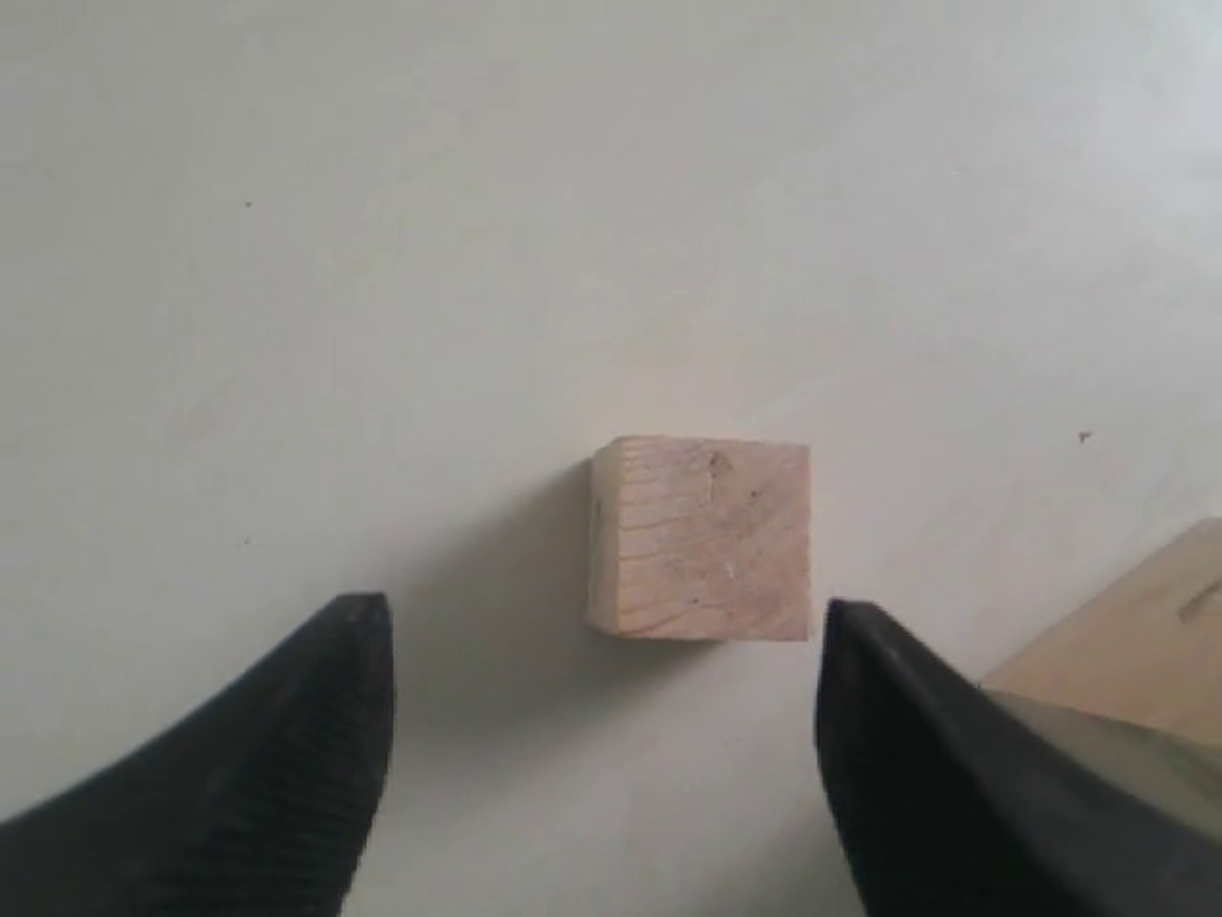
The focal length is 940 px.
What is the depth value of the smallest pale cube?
18.0 centimeters or so.
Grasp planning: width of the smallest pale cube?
4.5 centimeters wide.
